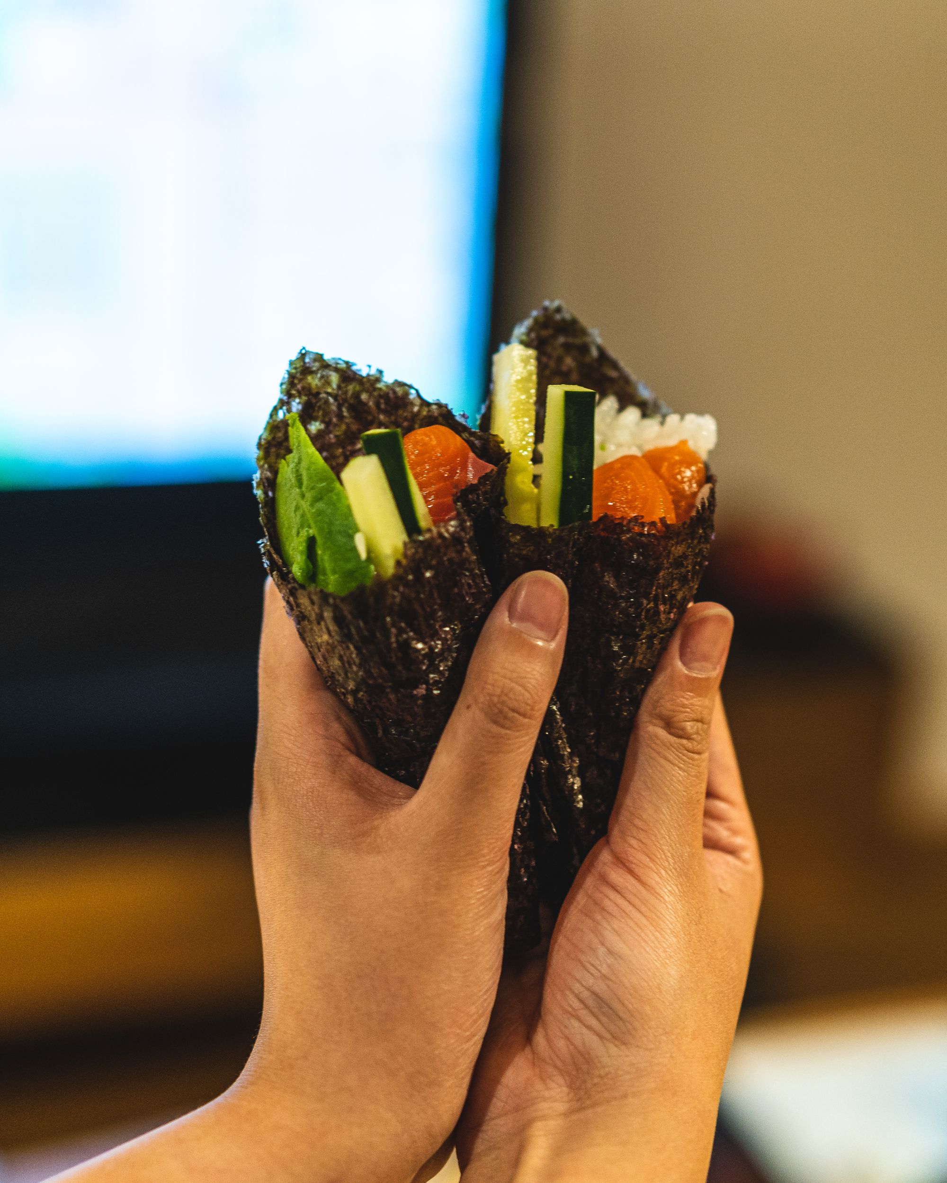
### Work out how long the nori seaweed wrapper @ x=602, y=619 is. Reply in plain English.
About 136 millimetres, I think.

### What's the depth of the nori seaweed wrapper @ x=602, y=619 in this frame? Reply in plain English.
Depth: 352 millimetres.

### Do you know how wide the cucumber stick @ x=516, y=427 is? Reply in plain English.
It's about 10 millimetres across.

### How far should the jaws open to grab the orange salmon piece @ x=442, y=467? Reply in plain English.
Best guess: 17 millimetres.

